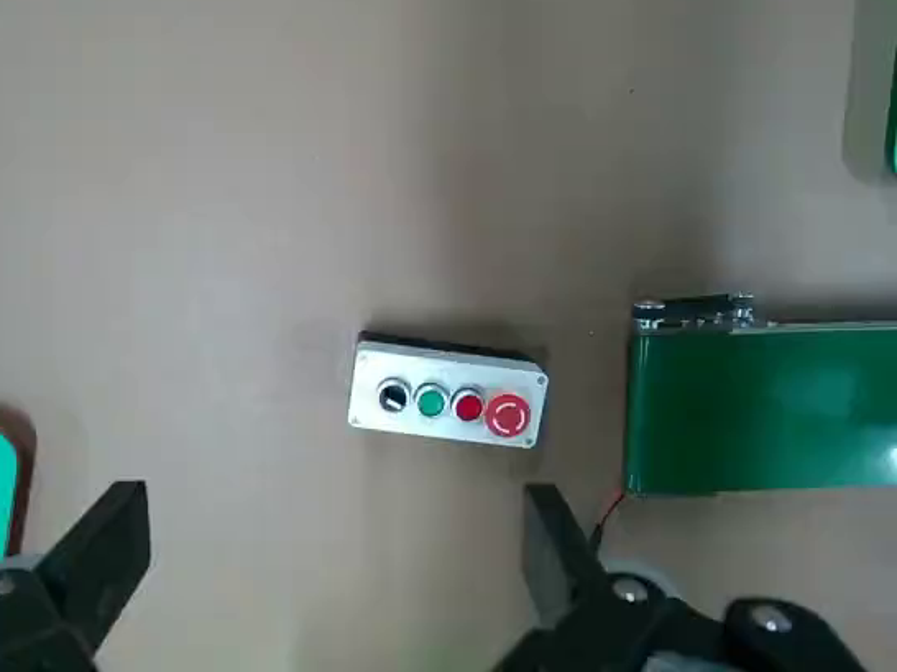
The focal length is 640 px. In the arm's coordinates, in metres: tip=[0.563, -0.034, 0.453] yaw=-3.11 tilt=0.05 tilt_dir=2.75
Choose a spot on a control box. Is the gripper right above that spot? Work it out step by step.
Control box: at (447, 398)
Spot straight below the gripper: (351, 269)
Error right in the image ≈ 0.084 m
Error up in the image ≈ -0.105 m
Image right, in the arm's axes = (cos(yaw), sin(yaw)) = (cos(-3.11), sin(-3.11)) = (-1.000, -0.032)
Image up, in the arm's axes = (-sin(yaw), cos(yaw)) = (0.032, -1.000)
Move = error right × image right + error up × image up = 0.084 × (-1.000, -0.032) + (-0.105) × (0.032, -1.000) = (-0.087, 0.102) m
Goal = tip + move = (0.563, -0.034) + (-0.087, 0.102) = (0.476, 0.068) m
Distance to move = √((-0.087)² + 0.102²) = 0.134 m
Lined up (within 0.02 m)? 0.134 ≥ 0.02, so no
